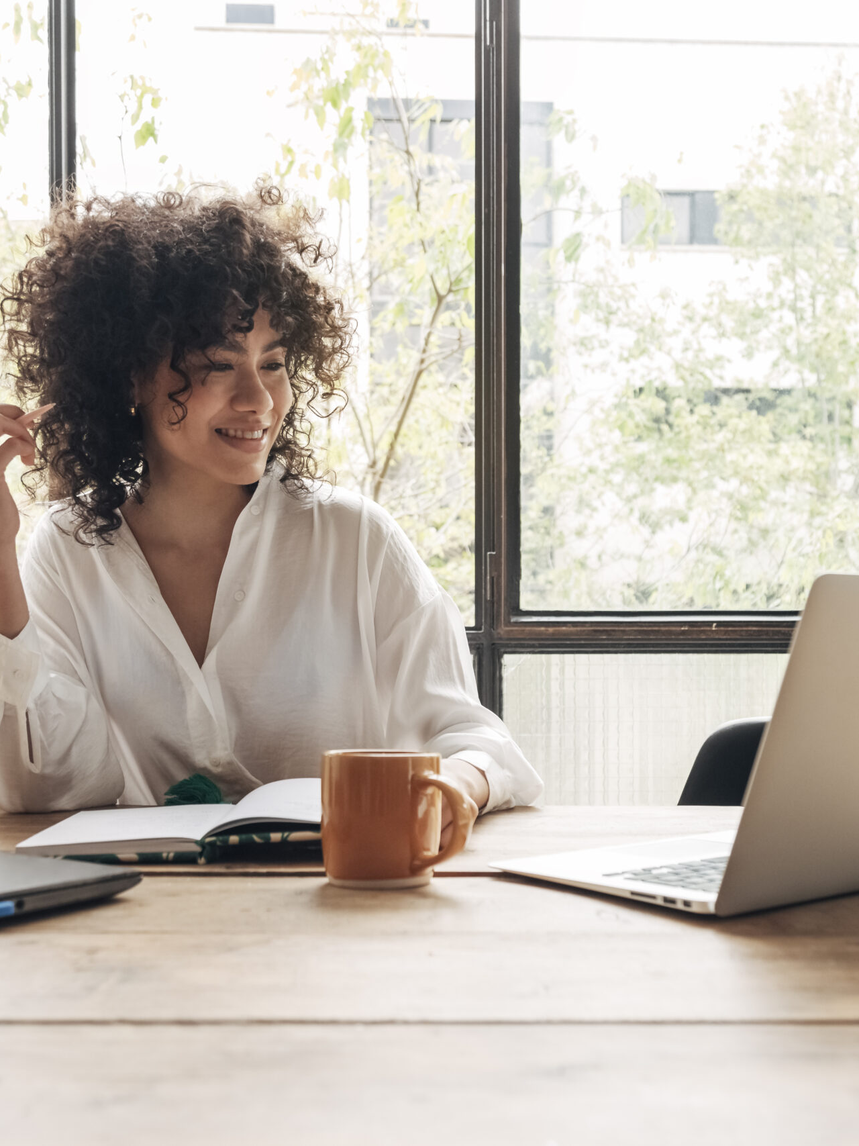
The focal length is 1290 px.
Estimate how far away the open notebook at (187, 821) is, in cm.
109.9
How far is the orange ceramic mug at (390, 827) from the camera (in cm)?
96.2
